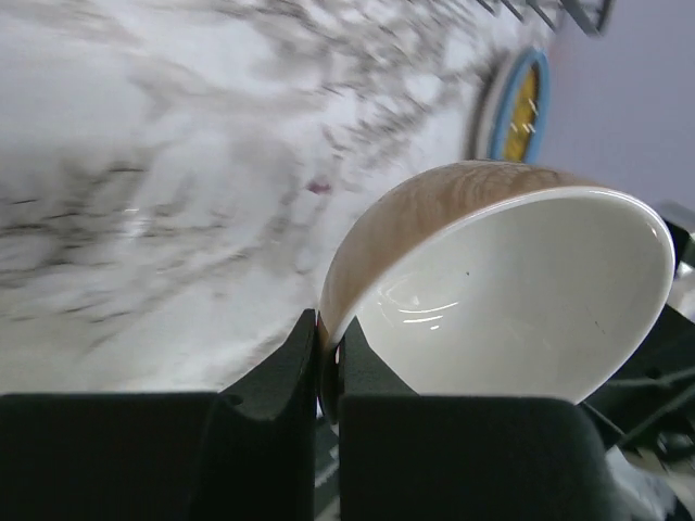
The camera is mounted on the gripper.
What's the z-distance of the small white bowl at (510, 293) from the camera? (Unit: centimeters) About 17.4 cm
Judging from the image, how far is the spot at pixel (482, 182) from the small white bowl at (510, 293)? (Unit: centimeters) About 7.6 cm
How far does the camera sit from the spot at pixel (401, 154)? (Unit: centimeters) About 37.5 cm
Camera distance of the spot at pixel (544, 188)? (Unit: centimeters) About 10.5 cm
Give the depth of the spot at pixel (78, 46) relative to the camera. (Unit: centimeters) About 15.0 cm
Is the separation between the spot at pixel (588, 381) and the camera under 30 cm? Yes
